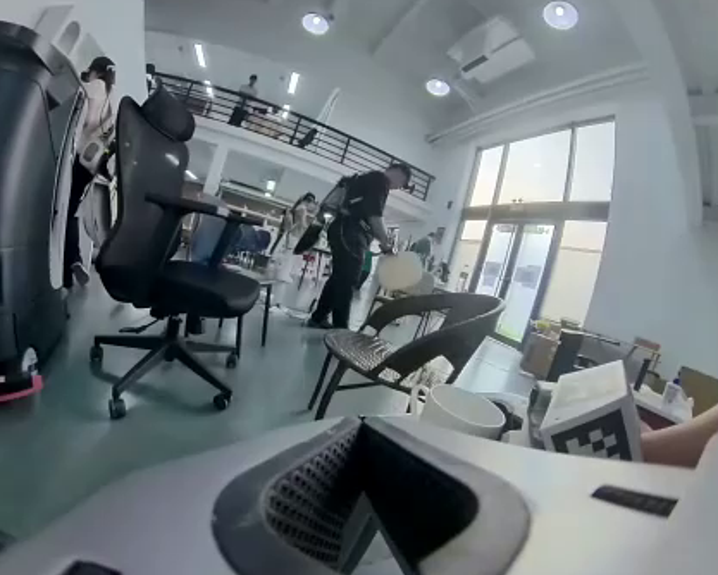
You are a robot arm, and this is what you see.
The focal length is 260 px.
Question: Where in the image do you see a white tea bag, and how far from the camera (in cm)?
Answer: Can't see any white tea bag

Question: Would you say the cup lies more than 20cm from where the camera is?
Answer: Yes

